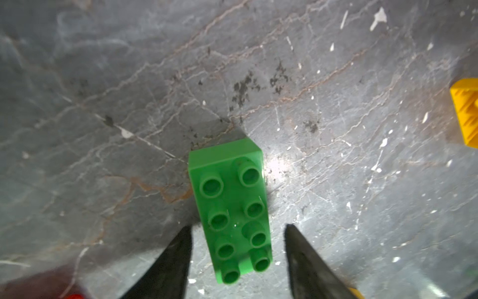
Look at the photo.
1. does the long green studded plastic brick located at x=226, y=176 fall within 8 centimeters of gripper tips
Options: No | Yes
Yes
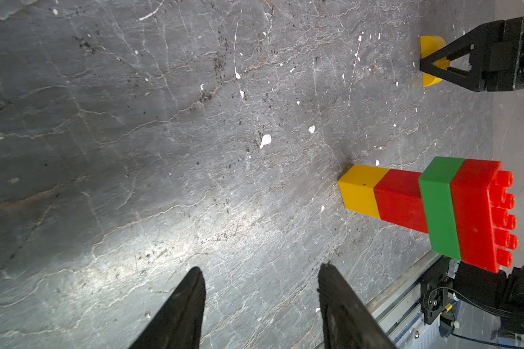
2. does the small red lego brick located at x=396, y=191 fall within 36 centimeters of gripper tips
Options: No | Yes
Yes
